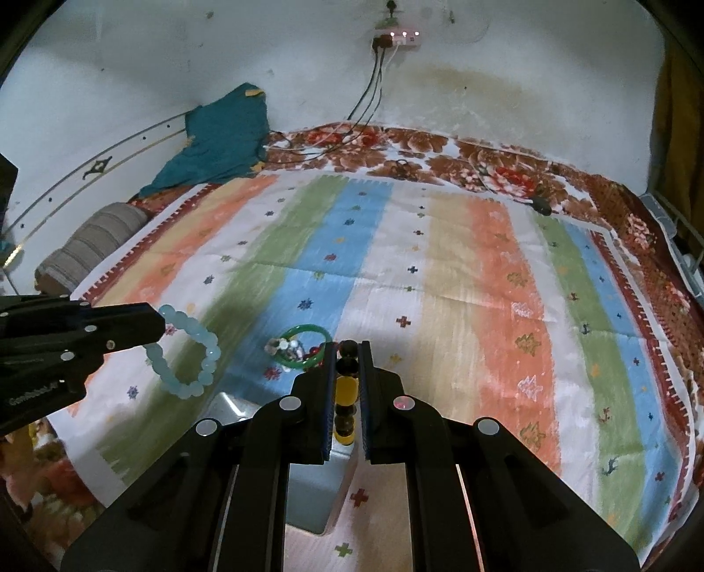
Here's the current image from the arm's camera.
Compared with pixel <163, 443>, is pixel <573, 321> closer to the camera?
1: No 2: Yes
1
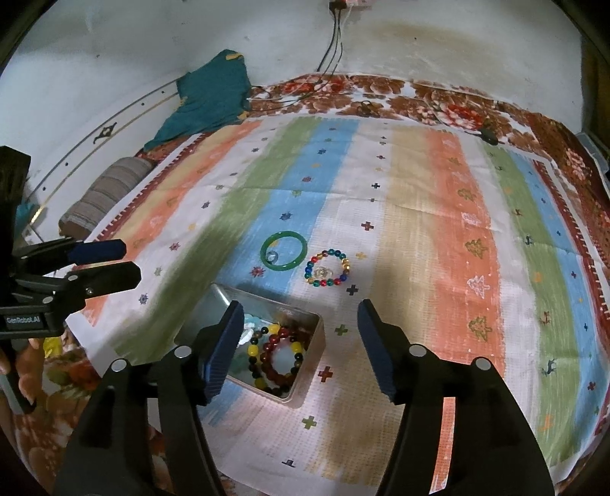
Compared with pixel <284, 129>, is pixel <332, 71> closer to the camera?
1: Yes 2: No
2
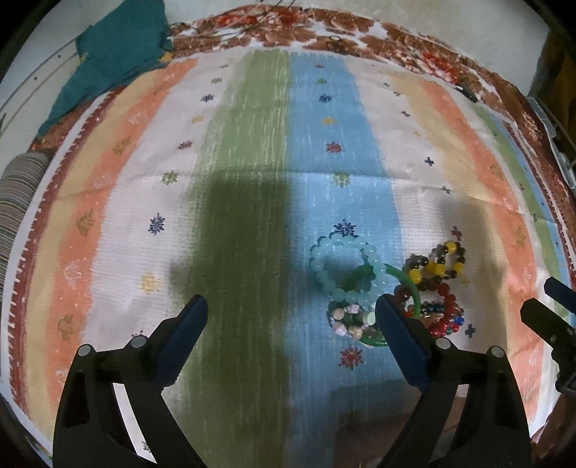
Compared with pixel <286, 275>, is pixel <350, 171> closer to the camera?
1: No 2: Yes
1
